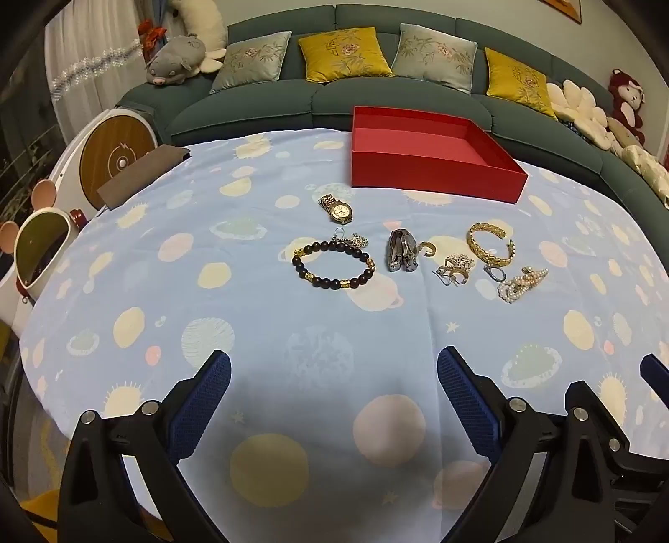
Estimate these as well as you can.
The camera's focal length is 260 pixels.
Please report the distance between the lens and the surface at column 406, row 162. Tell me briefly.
273 mm.
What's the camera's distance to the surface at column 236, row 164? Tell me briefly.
Roughly 376 mm.
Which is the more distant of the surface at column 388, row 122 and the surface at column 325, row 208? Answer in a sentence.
The more distant is the surface at column 388, row 122.
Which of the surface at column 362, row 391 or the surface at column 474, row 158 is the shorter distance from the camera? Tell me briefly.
Should be the surface at column 362, row 391.
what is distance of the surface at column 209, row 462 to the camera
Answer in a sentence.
I'd estimate 127 mm.
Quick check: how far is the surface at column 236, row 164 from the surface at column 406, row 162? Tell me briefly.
Around 273 mm.
